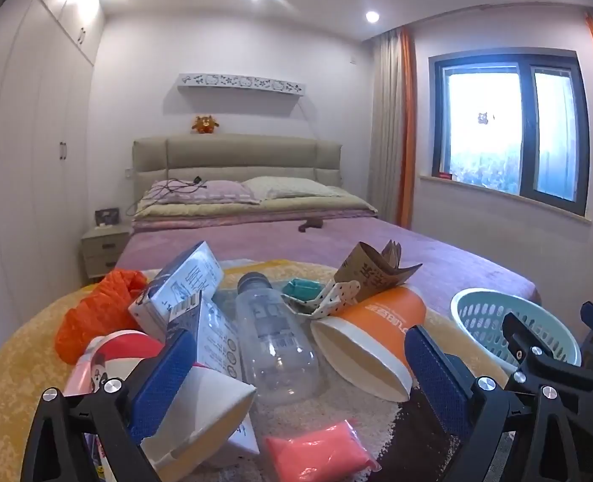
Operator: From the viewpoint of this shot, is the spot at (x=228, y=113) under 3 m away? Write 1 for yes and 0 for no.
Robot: 1
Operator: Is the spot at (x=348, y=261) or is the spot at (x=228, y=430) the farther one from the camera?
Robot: spot at (x=348, y=261)
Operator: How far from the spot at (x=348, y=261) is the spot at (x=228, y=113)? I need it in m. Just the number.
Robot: 2.217
